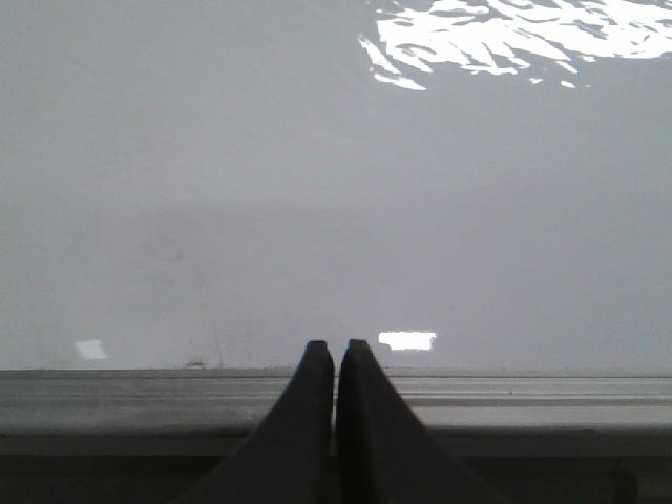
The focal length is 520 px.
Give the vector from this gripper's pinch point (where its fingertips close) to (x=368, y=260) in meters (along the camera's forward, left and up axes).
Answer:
(0.063, -0.011, 0.023)

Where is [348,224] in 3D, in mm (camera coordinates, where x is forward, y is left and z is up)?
(181, -4, 2)

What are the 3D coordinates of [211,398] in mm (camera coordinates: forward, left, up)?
(167, 40, -54)

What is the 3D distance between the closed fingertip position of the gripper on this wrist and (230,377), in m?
0.07

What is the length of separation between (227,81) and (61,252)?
8.4cm

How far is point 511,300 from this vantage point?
17.6 cm

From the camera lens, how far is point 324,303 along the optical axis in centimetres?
17.8

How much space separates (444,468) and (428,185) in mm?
123

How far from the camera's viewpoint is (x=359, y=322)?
0.581 feet

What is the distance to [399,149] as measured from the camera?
18.3cm

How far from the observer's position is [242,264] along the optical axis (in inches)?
7.13

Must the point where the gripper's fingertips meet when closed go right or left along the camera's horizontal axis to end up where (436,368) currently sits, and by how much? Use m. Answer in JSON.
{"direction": "right", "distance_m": 0.034}

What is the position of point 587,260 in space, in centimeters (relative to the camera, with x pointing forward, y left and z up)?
(17.6, -8.5, -1.0)

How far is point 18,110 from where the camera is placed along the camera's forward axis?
190 mm

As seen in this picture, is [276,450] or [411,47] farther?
[411,47]

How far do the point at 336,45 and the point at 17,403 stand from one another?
161mm

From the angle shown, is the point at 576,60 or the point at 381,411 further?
the point at 576,60

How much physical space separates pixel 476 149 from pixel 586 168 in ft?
0.12

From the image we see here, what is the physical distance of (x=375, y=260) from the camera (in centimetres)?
17.9

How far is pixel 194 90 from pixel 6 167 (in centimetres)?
7.3

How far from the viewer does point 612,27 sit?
185 mm

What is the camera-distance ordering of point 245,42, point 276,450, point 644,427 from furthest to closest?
1. point 245,42
2. point 644,427
3. point 276,450

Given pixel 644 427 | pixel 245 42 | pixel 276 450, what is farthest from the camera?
pixel 245 42

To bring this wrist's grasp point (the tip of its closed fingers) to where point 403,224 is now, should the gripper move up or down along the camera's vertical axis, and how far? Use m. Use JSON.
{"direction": "up", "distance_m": 0.035}

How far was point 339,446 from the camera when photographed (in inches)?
3.99

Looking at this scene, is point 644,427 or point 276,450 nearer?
point 276,450

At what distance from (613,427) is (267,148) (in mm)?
146
